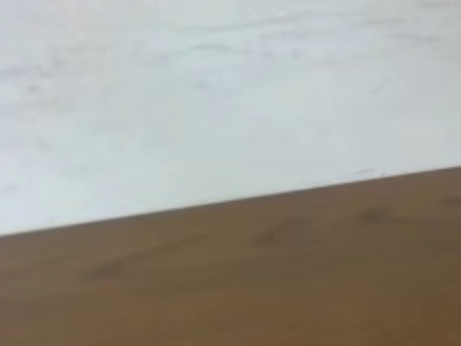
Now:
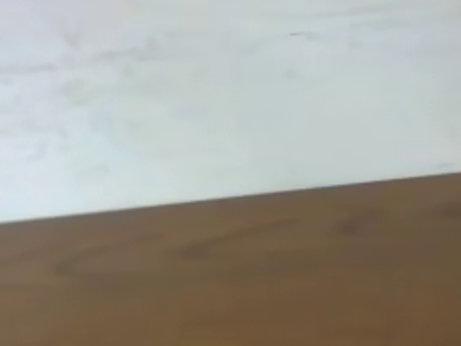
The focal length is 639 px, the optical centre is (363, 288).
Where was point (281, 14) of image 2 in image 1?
[189, 27]
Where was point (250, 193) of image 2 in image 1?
[169, 208]
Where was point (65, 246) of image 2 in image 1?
out of view
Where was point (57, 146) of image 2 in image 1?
out of view
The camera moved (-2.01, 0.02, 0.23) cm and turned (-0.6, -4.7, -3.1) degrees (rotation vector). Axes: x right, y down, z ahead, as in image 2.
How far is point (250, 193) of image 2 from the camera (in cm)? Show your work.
Same point in image 1: (169, 208)
Lens distortion: small
Without the rotation = (169, 208) rotated by (0.6, 4.7, 3.1) degrees = (229, 194)
Parallax in x = 229 - 250 = -21 px
Pixels from centre = 229 - 363 = -134 px
Depth = (focal length * move right - pixels from centre * move ahead) / parallax = (639 * (-2.01) - (-134) * 0.23) / (-21) = (-1284.39 - (-30.82)) / (-21) = -1253.57 / (-21) = 59.7 cm
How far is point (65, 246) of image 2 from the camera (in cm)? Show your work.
Same point in image 1: out of view, so can't triangulate
Estimated depth ≈ 55.6 cm
